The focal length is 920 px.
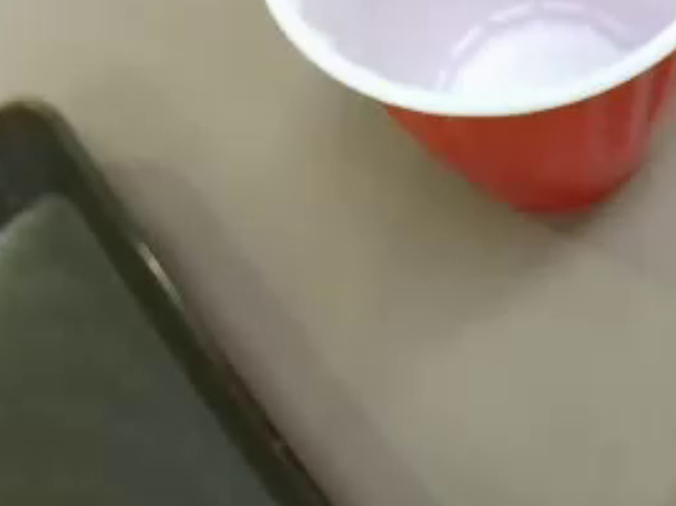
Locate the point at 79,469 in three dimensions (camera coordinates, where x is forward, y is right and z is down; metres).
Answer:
(0.246, -0.073, 0.059)

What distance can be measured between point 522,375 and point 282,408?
66 mm

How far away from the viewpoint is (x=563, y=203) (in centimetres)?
23.7

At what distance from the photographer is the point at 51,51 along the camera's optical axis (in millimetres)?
296

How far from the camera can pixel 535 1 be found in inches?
9.84

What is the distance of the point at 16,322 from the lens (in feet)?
0.86

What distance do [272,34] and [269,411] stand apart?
0.12 metres

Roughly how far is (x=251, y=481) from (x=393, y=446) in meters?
0.04

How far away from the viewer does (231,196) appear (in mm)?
269

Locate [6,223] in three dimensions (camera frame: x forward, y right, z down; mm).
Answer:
(272, -103, -10)

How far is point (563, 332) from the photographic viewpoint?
24.0cm

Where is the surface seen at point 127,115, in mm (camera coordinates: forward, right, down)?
(283, -67, -43)

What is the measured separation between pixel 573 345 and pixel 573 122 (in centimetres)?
8.5

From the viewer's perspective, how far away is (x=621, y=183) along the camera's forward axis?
237 mm

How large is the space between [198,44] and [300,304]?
93mm

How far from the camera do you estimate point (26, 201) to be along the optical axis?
0.27 metres

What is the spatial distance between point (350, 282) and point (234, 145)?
0.06m

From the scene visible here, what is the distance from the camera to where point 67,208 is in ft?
0.90
